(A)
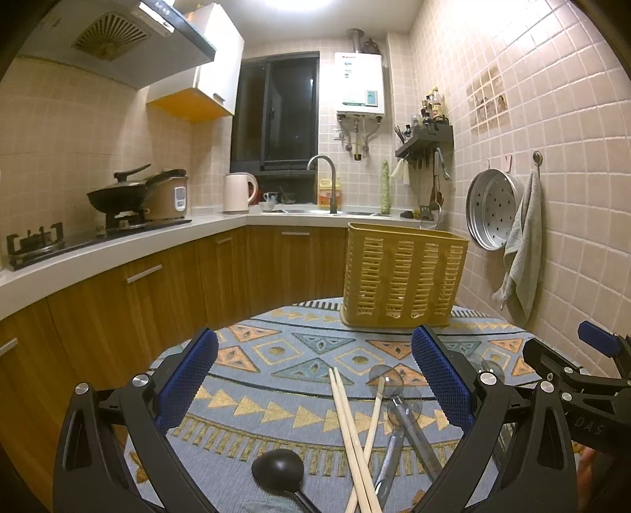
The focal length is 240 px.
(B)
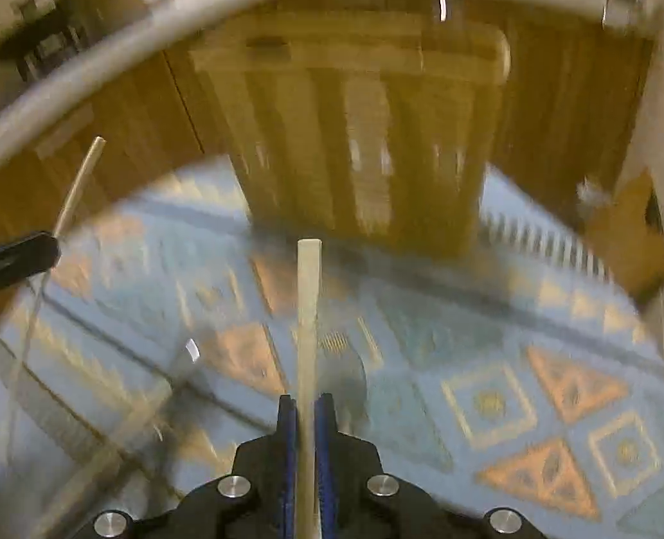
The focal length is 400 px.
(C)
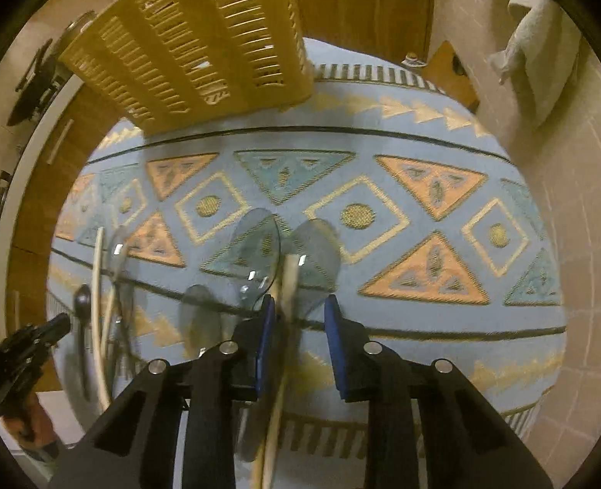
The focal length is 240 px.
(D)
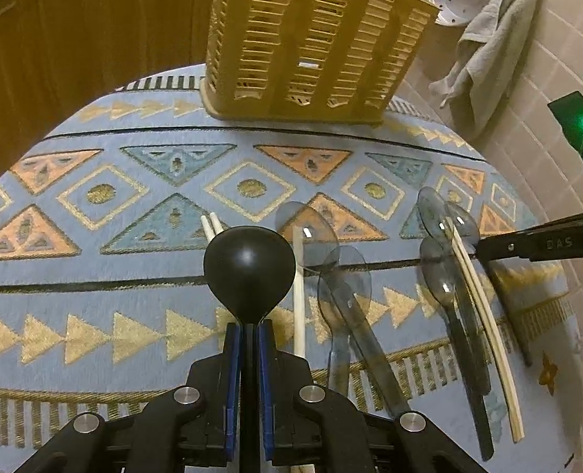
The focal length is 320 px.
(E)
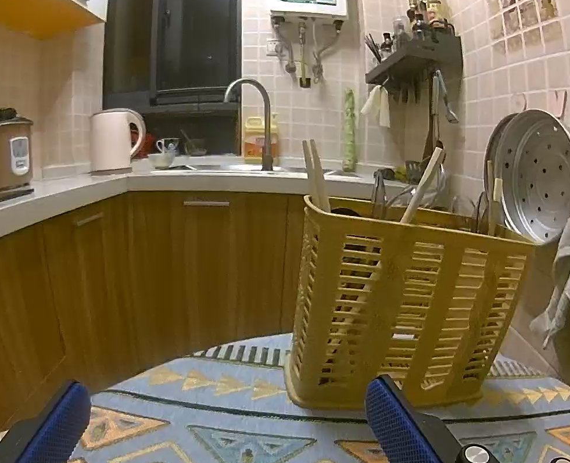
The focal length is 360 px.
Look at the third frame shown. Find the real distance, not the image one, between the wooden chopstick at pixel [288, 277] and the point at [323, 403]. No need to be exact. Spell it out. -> eighty-one millimetres
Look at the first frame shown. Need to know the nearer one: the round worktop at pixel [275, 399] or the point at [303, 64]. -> the round worktop at pixel [275, 399]
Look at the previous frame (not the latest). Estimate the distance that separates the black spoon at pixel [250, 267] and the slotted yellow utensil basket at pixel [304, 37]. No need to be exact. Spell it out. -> one hundred eighty-six millimetres
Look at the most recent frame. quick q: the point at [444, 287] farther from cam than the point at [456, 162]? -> nope
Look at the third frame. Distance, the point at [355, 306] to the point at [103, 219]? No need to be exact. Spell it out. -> two hundred fifty-six millimetres
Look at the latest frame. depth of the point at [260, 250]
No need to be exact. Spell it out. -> one thousand one hundred thirty-three millimetres
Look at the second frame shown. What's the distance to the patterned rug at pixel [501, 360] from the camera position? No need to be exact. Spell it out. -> two hundred thirty millimetres
